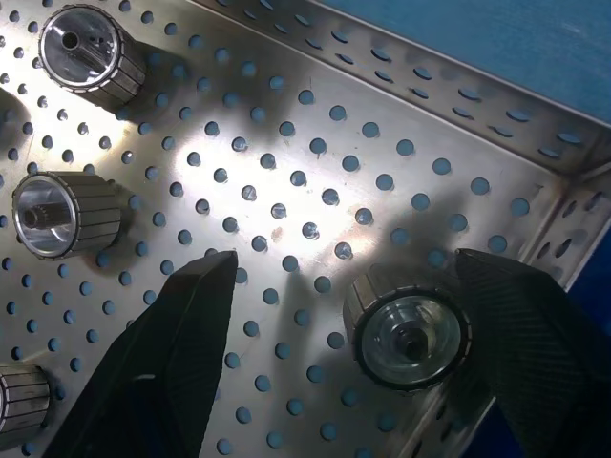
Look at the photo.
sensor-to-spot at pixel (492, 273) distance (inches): 3
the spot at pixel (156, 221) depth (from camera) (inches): 6
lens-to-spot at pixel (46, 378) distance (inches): 6
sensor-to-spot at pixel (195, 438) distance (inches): 3
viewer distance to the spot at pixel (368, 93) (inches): 5
